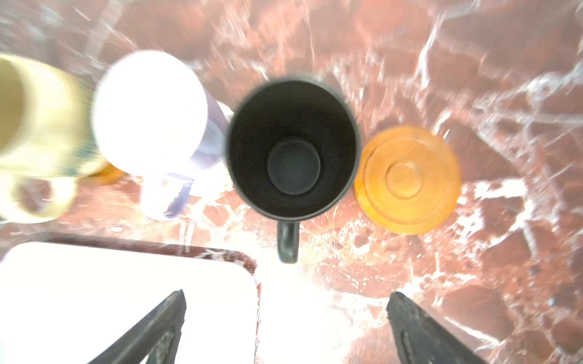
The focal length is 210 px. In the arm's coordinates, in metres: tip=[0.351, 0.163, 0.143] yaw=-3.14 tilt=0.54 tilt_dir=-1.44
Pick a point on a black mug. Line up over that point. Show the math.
Black mug: at (294, 151)
Spot straight below the gripper: (291, 263)
Gap right in the picture: about -0.002 m
Gap up in the picture: about 0.095 m
Picture right, in the arm's axes = (cos(yaw), sin(yaw)) = (cos(-3.14), sin(-3.14)) = (-1.000, -0.002)
Picture up, in the arm's axes = (-sin(yaw), cos(yaw)) = (0.002, -1.000)
Move = gap right * picture right + gap up * picture up = -0.002 * (-1.000, -0.002) + 0.095 * (0.002, -1.000) = (0.002, -0.095) m
Goal = tip + move = (0.351, 0.163) + (0.002, -0.095) = (0.353, 0.068) m
Length of the move = sqrt(0.002^2 + (-0.095)^2) = 0.095 m
Lined up to begin with (within 0.02 m)? 0.095 >= 0.02, so no
